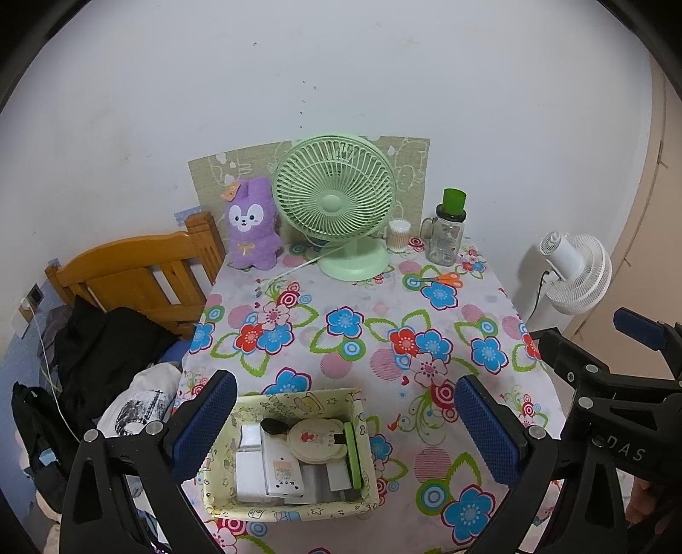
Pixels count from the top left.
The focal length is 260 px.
| measured distance the green slab seen at (353,456) to the yellow box seen at (298,401) (meters) | 0.10 |
| measured distance the round cream case seen at (313,439) to the point at (273,93) (meters) | 0.65 |
| measured distance the point at (555,235) to the desk seen at (375,341) (meters) | 0.65 |
